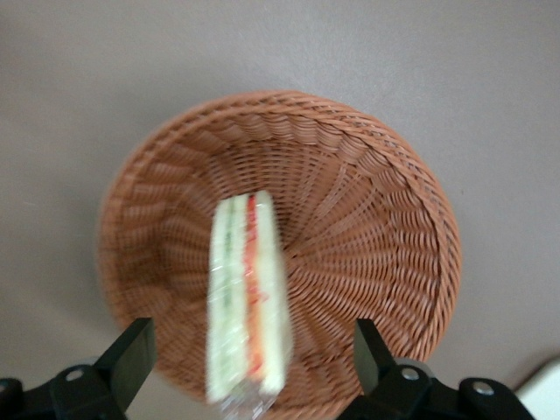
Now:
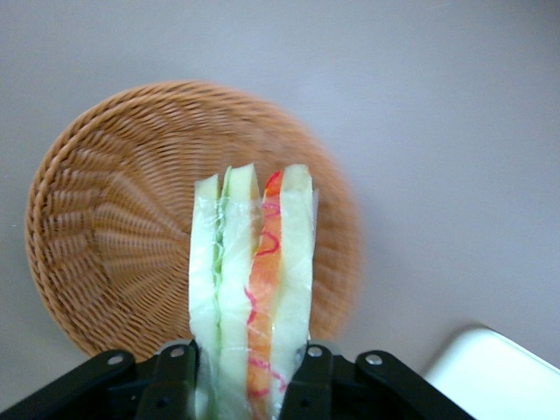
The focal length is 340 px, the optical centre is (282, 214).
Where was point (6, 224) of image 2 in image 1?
[70, 234]
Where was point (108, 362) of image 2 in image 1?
on the gripper
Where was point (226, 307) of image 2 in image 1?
moved
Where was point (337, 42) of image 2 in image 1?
[440, 43]
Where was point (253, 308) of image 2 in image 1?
moved
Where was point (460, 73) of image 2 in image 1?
out of view
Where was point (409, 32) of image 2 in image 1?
[529, 31]
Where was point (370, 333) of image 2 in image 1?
[446, 358]
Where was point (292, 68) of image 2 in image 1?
[387, 73]
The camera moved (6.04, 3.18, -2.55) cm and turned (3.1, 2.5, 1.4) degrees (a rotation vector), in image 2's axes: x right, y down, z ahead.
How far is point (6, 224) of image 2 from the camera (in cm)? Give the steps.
In image 1: (70, 234)
Lens distortion: small
Corrected for the turn = (70, 234) rotated by (-3.1, -2.5, -1.4) degrees = (48, 259)
Disparity in x = 48 − 6 = 42 px
Pixels from centre = 48 − 282 = -234 px
Depth = (focal length × move right − pixels from centre × move ahead) / disparity = (340 × 6.04 − (-234) × (-2.55)) / 42 = (2053.6 − 596.7) / 42 = 1456.9 / 42 = 34.7 cm
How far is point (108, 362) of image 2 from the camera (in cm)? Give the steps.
In image 1: it moves with the camera, so can't triangulate
Estimated depth ≈ 10.7 cm
